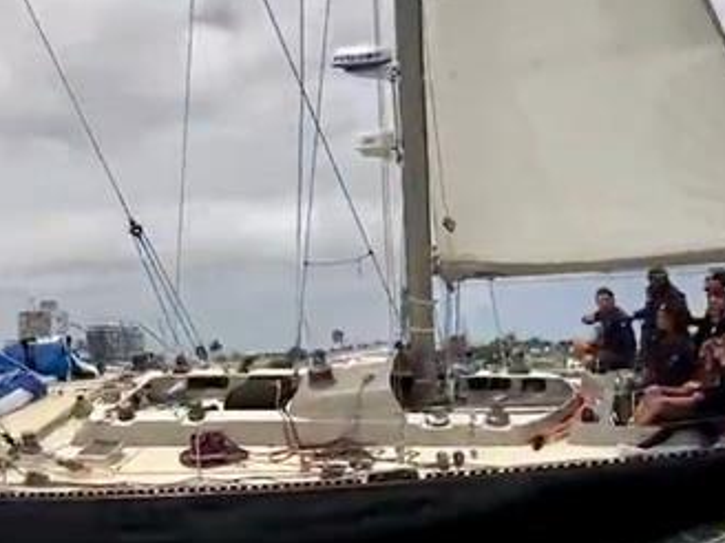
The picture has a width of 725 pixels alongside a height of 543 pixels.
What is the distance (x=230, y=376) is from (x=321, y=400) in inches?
72.3

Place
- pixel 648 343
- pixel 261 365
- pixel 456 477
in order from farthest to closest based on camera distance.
pixel 261 365, pixel 648 343, pixel 456 477

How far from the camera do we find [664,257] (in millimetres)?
13632

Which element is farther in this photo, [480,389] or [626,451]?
[480,389]

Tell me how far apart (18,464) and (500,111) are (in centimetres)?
568

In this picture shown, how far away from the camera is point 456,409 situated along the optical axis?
44.4 ft

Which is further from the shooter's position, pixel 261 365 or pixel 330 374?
pixel 261 365

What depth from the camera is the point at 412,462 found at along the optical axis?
11.4 metres

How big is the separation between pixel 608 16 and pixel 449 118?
1753 mm

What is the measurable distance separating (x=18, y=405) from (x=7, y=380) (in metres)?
0.44

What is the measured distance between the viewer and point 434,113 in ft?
46.3

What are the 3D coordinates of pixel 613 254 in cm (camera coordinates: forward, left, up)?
(1376, -237, 15)

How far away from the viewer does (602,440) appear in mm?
12003

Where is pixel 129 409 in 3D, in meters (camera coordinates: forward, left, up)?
(13.22, 2.19, -1.30)

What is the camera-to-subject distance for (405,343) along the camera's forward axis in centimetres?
1409

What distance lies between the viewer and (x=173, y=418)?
42.1 feet

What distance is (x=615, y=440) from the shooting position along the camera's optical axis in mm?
11964

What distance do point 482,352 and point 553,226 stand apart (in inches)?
137

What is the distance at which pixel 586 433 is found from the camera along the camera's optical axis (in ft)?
39.7

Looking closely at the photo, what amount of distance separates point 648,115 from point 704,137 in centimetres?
54

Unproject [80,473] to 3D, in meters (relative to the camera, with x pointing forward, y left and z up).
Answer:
(11.65, 2.34, -1.68)

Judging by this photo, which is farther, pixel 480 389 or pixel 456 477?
pixel 480 389

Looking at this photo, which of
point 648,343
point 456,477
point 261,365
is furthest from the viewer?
point 261,365
